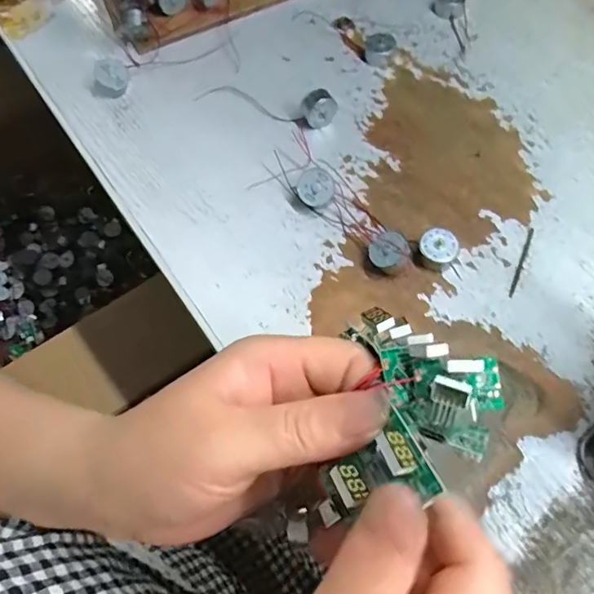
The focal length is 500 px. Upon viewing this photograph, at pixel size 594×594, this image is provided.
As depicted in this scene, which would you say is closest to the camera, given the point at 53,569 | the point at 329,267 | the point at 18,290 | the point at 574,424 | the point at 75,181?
the point at 53,569

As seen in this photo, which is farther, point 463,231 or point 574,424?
point 463,231

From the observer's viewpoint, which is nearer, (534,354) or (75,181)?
(534,354)

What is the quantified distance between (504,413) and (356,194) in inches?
6.47

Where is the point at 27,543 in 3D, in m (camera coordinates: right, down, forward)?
(-0.118, 0.108, 0.219)

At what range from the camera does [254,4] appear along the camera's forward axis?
16.50 inches

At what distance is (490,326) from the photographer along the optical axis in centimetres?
29.3

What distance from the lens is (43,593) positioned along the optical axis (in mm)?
200

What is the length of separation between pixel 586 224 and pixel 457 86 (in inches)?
5.63

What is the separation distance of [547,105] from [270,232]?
0.225 meters

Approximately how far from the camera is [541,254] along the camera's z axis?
1.017 feet

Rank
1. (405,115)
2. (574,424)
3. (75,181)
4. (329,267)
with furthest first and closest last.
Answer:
(75,181)
(405,115)
(329,267)
(574,424)

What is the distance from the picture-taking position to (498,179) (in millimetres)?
336

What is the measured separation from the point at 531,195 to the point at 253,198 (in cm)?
18.3

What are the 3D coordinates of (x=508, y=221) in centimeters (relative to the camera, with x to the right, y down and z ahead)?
(13.6, -4.9, 32.2)

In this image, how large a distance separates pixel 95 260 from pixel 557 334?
61.2 cm

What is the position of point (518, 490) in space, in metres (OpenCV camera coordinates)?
(0.112, 0.098, 0.252)

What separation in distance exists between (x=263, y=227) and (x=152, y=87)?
0.160m

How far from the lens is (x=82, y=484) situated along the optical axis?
18.7 cm

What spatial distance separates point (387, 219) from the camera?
32.6 centimetres

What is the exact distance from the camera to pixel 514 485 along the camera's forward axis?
0.830ft

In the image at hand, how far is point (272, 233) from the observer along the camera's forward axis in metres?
0.320

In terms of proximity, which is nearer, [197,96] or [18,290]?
[197,96]
